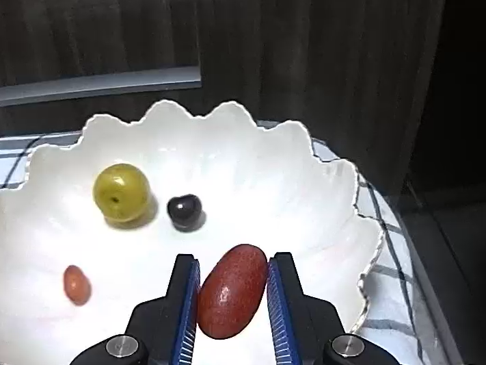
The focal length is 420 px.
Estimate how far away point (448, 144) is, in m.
0.65
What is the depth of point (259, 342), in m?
0.26
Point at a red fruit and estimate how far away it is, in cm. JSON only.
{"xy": [231, 291], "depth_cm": 10.8}
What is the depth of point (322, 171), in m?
0.32
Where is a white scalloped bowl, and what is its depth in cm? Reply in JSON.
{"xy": [296, 174], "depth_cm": 33.2}
